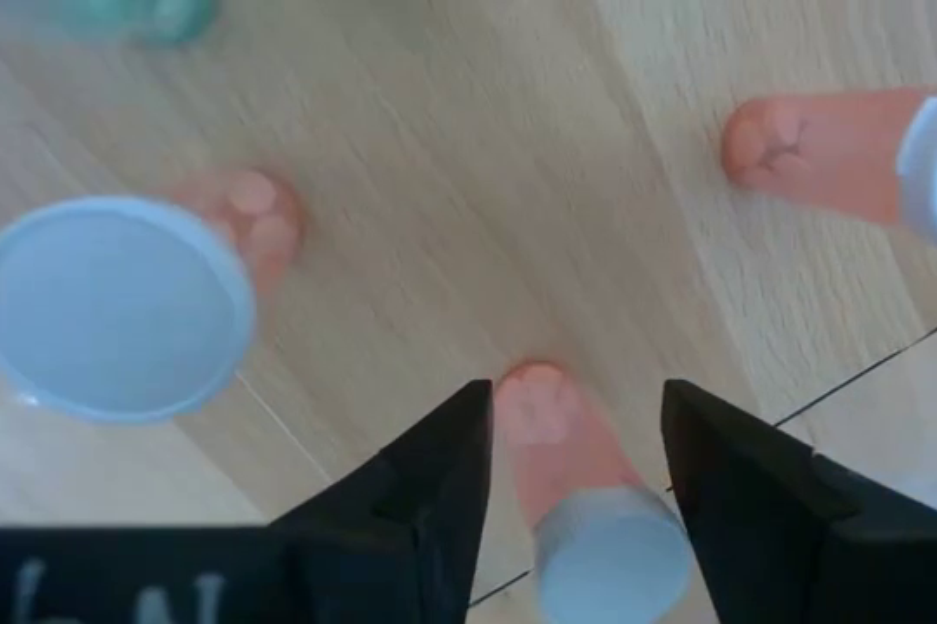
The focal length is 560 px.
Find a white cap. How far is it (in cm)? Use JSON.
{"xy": [120, 311], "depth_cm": 5.8}
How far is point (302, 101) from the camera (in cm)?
11.2
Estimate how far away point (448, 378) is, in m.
0.139
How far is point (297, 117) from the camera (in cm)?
11.3
